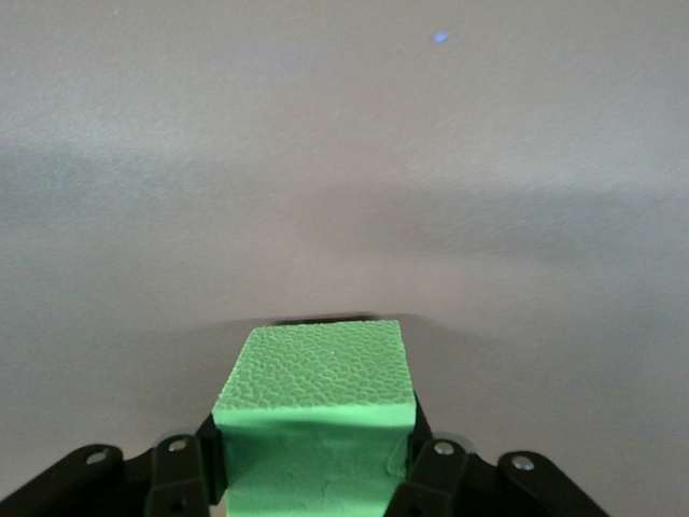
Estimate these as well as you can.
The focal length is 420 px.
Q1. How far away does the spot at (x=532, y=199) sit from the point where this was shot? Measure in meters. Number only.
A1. 0.181

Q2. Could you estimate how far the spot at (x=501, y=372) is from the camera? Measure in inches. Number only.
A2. 7.7

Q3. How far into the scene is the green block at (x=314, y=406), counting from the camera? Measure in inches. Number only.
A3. 4.7

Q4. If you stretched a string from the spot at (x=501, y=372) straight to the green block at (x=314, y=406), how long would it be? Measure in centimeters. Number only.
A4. 11.2

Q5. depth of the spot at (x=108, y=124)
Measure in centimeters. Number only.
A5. 17.2

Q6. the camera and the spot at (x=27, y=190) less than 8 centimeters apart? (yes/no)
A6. no

